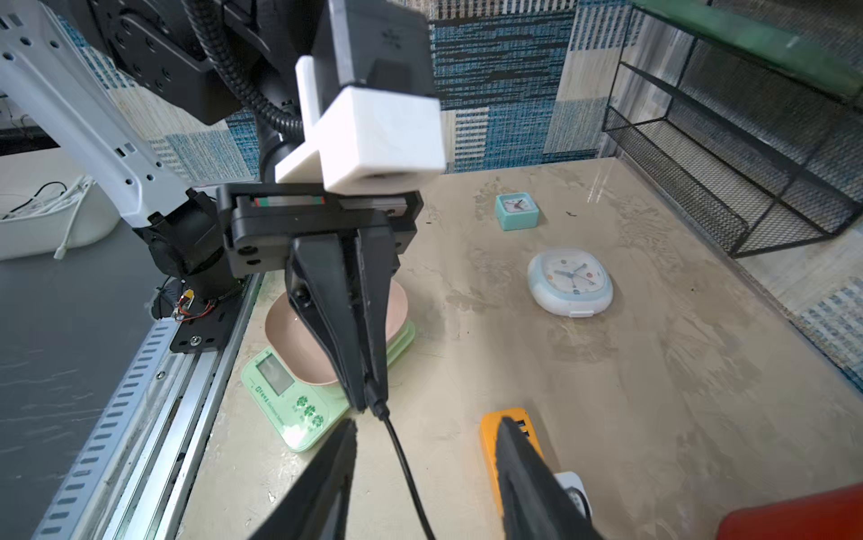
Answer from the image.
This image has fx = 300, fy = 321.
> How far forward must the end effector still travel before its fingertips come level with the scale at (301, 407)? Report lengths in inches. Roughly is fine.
About 7 inches.
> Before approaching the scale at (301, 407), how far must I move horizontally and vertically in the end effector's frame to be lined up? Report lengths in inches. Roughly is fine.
The sideways and vertical offset from the gripper's axis to the scale at (301, 407) is 5 inches left and 7 inches down.
